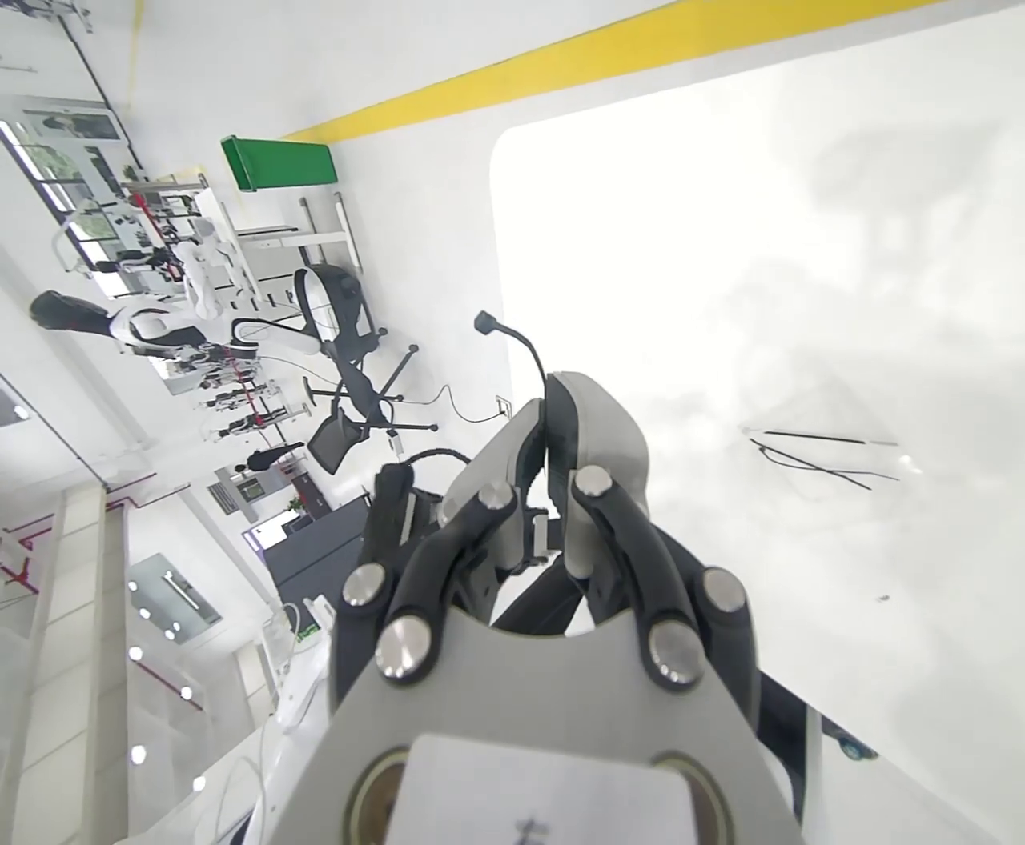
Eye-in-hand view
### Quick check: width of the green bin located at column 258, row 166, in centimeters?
23.4 cm

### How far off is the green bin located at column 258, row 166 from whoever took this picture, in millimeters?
1875 mm

